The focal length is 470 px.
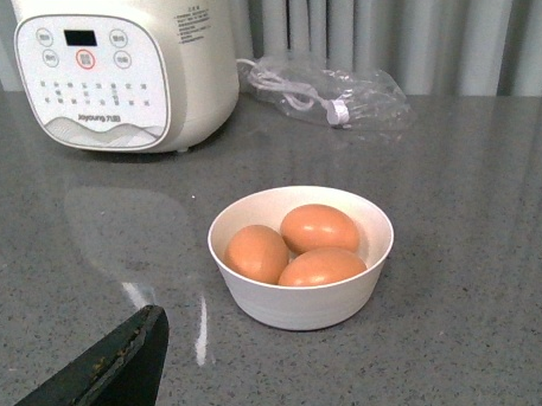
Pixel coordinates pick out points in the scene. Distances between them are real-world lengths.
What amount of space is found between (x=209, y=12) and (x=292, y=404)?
1.285 feet

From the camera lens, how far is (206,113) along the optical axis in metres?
0.52

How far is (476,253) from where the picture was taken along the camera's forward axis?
35.0 centimetres

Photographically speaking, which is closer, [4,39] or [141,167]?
[141,167]

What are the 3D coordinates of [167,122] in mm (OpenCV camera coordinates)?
(-101, -80, 481)

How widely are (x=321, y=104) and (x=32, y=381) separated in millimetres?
453

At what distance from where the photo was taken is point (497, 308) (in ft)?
0.97

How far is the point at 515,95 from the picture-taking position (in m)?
0.70

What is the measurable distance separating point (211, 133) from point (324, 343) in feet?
1.07

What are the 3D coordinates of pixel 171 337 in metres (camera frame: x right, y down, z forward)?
(-0.061, 0.083, 0.295)

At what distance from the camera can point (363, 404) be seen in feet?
0.79

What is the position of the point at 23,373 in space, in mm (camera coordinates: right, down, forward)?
(-141, 98, 278)

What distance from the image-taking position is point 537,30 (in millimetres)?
646

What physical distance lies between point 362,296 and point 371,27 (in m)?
0.51

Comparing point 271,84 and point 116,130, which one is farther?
point 271,84

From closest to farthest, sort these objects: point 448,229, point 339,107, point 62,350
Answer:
1. point 62,350
2. point 448,229
3. point 339,107

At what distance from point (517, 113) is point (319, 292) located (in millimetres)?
508

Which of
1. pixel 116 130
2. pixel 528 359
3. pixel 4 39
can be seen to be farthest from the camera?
pixel 4 39

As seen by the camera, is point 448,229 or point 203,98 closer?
point 448,229

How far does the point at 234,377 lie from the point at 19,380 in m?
0.12

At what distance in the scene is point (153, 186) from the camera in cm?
47.5

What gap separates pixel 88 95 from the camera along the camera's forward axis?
1.568 feet

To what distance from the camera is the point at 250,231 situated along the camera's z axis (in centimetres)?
31.6
